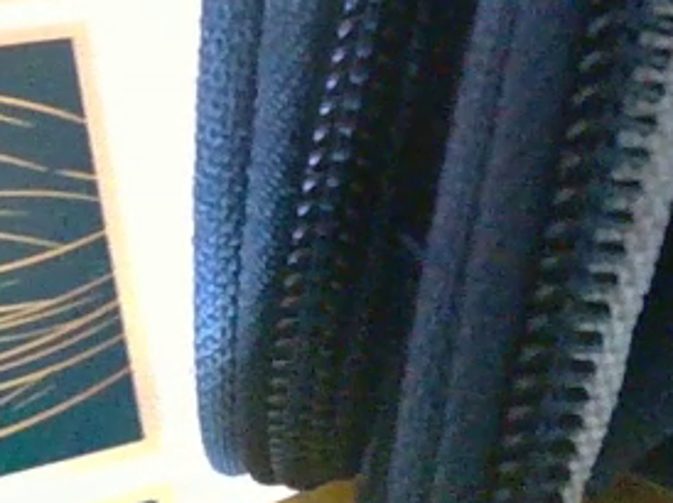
What's the camera depth reading for the spot at pixel 642,491, in centimetres? -> Around 8.1 cm
What distance separates the spot at pixel 23,52 from the camera, in centimetres? -> Around 73.3 cm
Depth of the spot at pixel 170,482 from the viewer, in centimetres? -> Around 72.9 cm
nearer the camera? the spot at pixel 445,479 or the spot at pixel 84,406 -> The spot at pixel 445,479
I'd like to know the distance between the spot at pixel 170,482 and the spot at pixel 146,35. [centimetres] -> Around 33.5 cm
